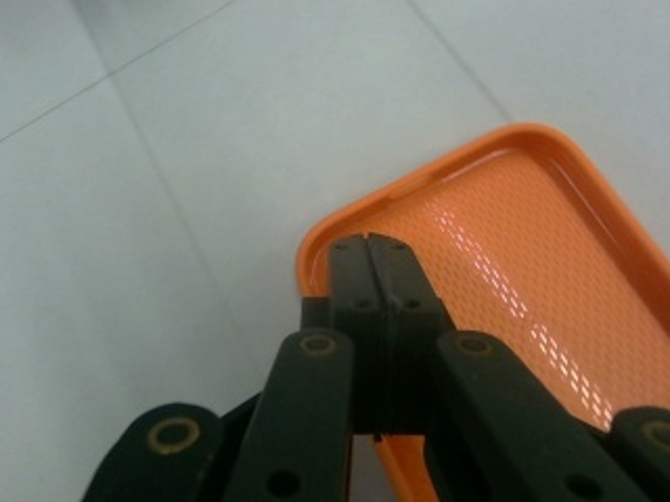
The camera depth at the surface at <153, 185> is 13cm.
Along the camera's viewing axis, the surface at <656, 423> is 6cm out.
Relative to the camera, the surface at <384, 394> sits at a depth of 7cm.
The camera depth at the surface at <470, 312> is 11cm.
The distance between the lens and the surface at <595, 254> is 11cm.
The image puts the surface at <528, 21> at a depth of 13cm.
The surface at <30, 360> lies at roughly 13cm from the camera.
